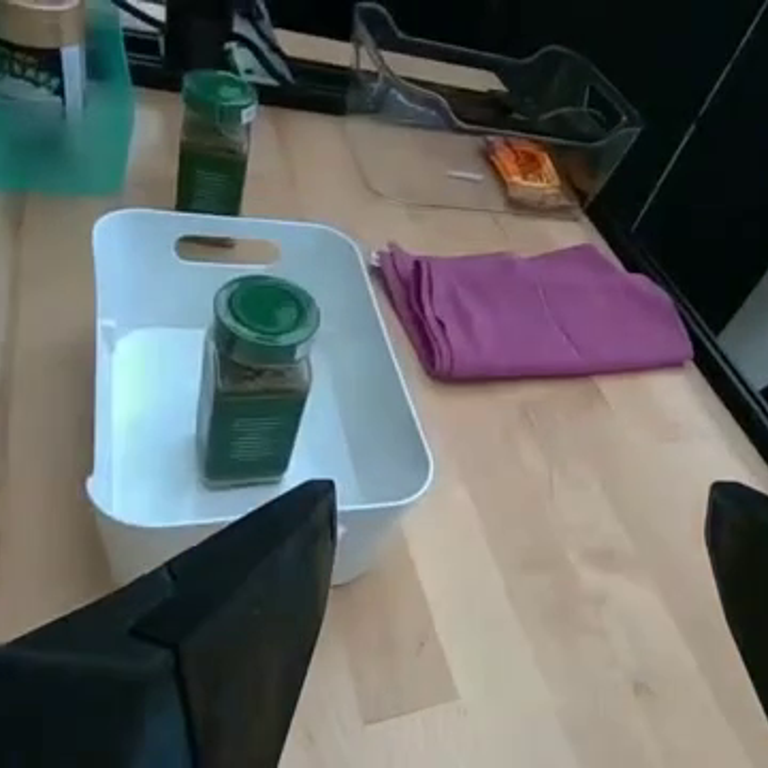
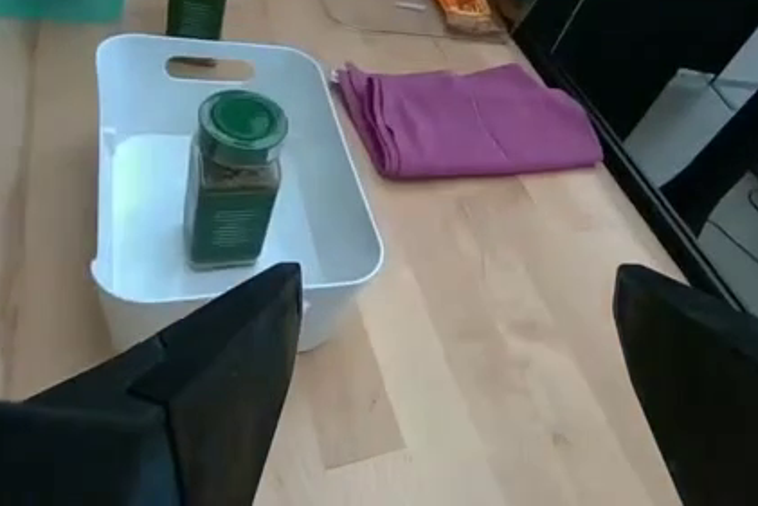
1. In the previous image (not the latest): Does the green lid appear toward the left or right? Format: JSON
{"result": "left"}
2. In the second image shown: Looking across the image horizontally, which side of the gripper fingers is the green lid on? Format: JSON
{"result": "left"}
